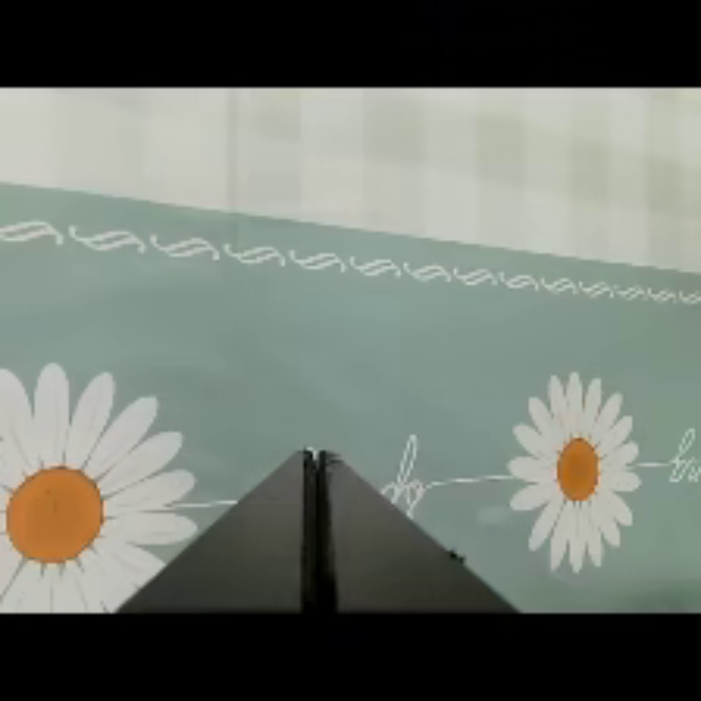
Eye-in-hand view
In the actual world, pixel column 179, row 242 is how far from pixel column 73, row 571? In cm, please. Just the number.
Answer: 14.7
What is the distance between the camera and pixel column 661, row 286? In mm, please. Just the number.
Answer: 521
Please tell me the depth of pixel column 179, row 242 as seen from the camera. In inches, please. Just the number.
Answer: 13.2
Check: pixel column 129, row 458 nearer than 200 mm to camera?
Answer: Nope.
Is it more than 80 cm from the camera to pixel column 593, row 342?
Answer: Nope.
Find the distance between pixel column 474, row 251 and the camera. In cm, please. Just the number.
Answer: 43.0
